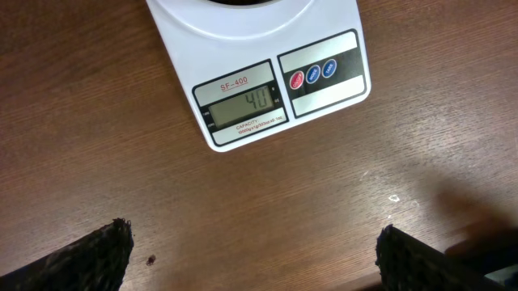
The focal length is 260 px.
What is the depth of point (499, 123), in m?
0.27
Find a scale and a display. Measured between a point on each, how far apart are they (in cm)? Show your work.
Scale: pixel (269, 56), depth ≈ 21.0 cm
Display: pixel (252, 102), depth ≈ 22.1 cm
Difference across the image ≈ 3.7 cm
Depth difference = 22.1 − 21.0 = 1.1 cm
Total distance = √(difference across the image² + depth difference²) = √(3.7² + 1.1²) = 3.9 cm
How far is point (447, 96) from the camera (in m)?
0.26
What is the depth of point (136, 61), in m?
0.22
